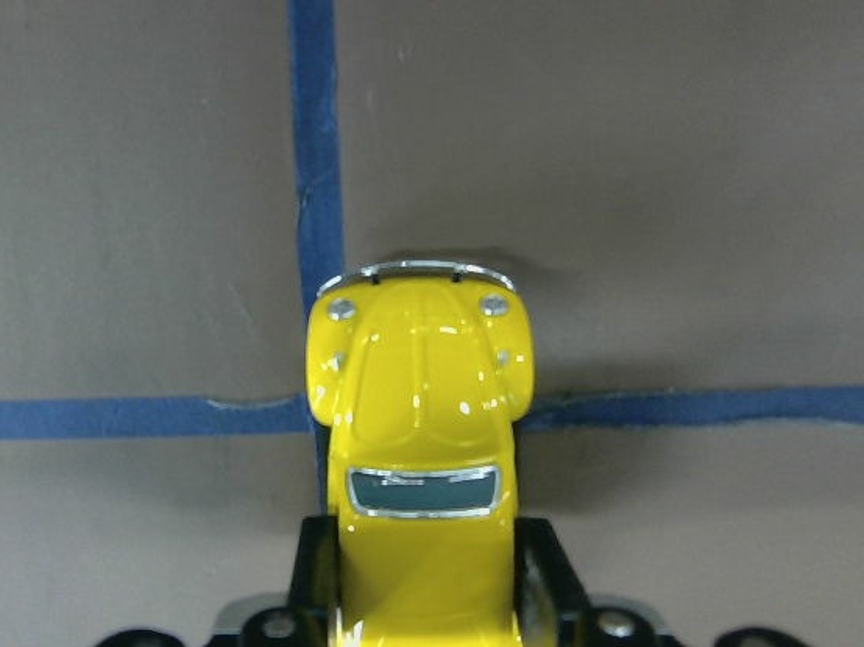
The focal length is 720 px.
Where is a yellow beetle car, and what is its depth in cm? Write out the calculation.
Position in the image: (421, 393)
Endpoints: (328, 466), (515, 466)
Span in the image = 515 - 328 = 187 px
Physical span ~ 3.6 cm
Depth = focal length * physical span / span in the image = 720 * 3.6 / 187 = 13.9 cm
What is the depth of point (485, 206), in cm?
16.3
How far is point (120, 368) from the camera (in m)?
0.173
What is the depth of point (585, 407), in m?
0.171
